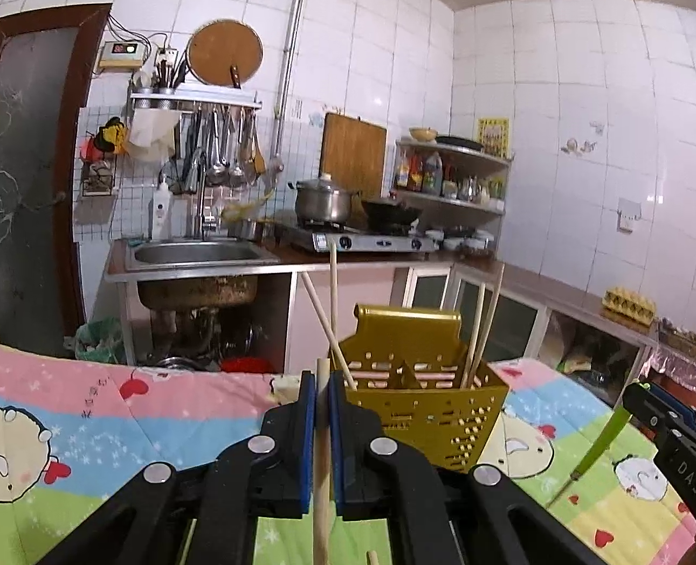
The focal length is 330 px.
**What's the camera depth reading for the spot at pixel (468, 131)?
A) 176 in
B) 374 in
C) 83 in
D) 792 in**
C

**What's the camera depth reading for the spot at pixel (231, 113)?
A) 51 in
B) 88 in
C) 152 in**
A

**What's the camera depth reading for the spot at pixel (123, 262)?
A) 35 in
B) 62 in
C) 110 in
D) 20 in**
A

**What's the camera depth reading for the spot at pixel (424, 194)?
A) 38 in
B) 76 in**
B

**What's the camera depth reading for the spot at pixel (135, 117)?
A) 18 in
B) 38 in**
B

